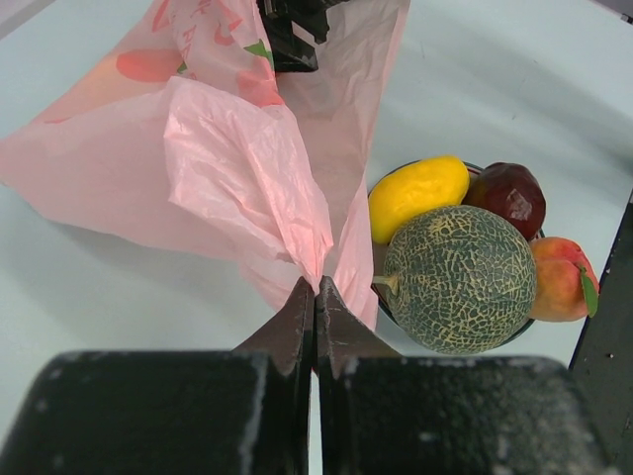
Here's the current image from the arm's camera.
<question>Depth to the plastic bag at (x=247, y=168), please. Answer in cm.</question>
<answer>~14.8 cm</answer>
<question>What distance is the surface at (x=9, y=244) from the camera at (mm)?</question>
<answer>~354 mm</answer>
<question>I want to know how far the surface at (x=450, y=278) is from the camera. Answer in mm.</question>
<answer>~267 mm</answer>
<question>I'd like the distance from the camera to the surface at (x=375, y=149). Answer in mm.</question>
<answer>~432 mm</answer>
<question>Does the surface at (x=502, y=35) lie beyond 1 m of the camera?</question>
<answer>no</answer>
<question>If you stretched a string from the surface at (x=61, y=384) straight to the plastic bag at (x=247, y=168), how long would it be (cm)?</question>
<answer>~12.2 cm</answer>
